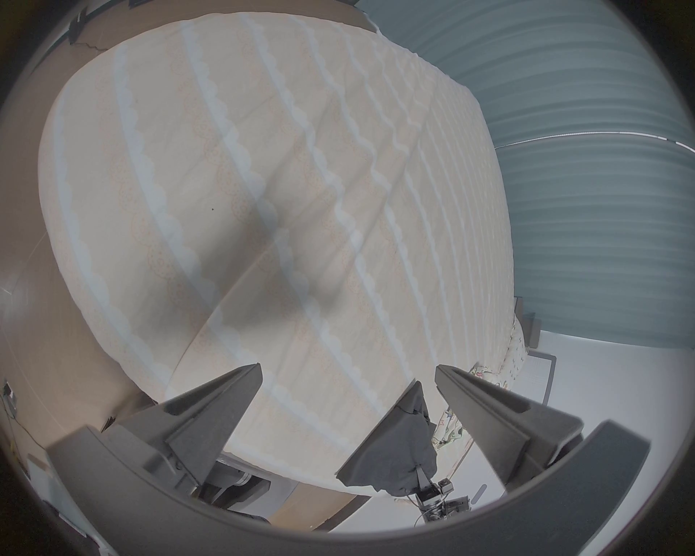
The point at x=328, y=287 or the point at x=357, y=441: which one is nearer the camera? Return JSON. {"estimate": "point at x=328, y=287"}
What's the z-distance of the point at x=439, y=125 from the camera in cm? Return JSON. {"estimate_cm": 32.6}
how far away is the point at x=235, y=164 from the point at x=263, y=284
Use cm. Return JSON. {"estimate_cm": 10.4}
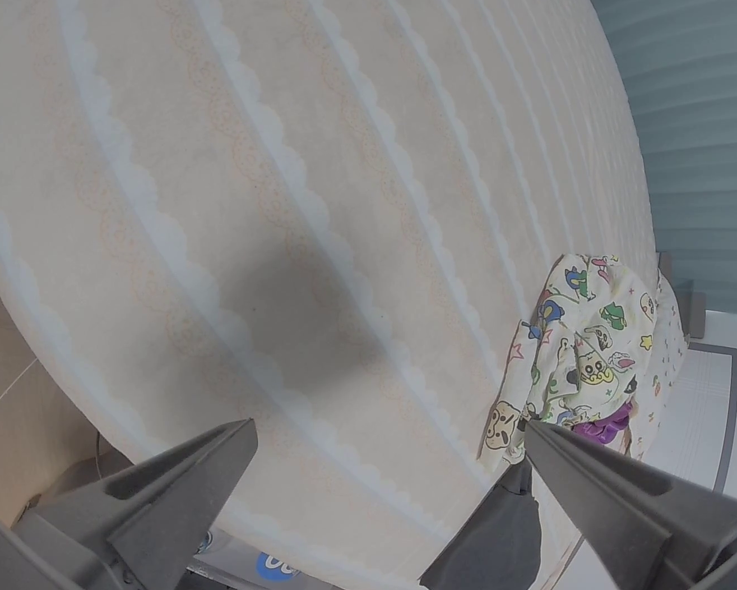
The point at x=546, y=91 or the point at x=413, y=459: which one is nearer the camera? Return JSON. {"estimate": "point at x=413, y=459"}
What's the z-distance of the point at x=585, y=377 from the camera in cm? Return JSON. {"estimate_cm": 25.9}
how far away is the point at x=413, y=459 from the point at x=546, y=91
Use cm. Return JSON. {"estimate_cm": 47.3}
